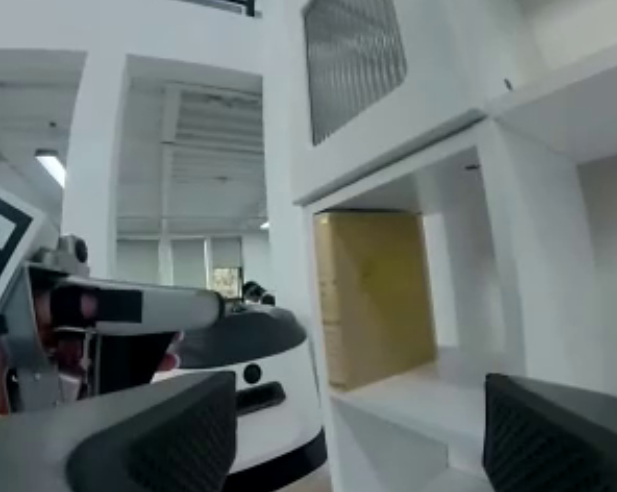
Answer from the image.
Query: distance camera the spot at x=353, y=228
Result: approx. 15.7 inches
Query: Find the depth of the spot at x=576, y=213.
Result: approx. 10.6 inches
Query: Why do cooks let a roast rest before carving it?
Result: So it keeps its juices
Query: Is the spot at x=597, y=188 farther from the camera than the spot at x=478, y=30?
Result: yes
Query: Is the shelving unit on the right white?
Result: Yes, it's white
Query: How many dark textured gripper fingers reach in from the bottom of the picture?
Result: Two dark gripper fingers are visible.
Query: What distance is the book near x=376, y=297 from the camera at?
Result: approx. 15.9 inches
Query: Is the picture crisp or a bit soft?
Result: A bit soft and blurry
